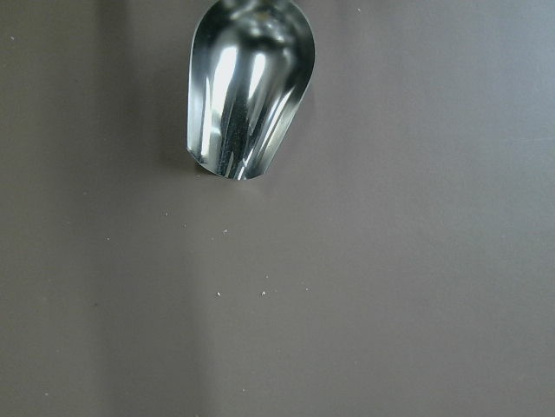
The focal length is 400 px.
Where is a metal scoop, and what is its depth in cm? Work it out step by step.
Location: (247, 87)
Edge pixels: (188, 87), (305, 91)
Size in pixels = √((305 - 188)² + (91 - 87)²) = 117 px
True size ≈ 9.3 cm
Depth = focal length · true size / size in pixels = 400 · 9.3 / 117 = 31.8 cm
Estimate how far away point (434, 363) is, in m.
0.361
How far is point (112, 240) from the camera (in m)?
0.348
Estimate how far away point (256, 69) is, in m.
0.327
